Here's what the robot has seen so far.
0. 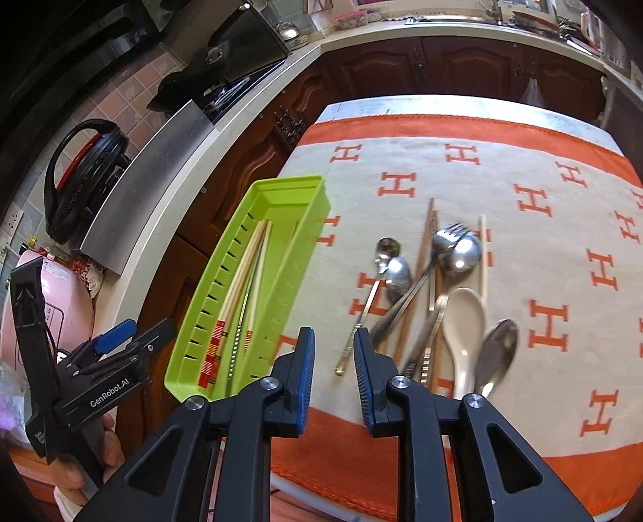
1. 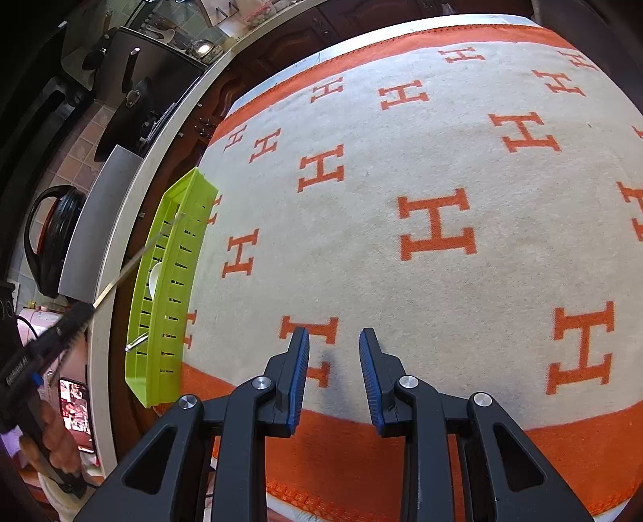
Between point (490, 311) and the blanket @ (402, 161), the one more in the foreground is point (490, 311).
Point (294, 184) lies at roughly 22 cm from the camera.
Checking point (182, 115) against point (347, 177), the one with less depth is point (347, 177).
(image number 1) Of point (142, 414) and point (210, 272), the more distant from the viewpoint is point (142, 414).
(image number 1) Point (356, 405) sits 12 cm from the camera.
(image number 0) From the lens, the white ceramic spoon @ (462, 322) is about 18 cm away.
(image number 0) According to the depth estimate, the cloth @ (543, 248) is 18 cm from the camera.
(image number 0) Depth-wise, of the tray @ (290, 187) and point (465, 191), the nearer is point (465, 191).
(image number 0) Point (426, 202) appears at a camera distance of 26 cm.
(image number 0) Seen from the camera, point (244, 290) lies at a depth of 30 cm.
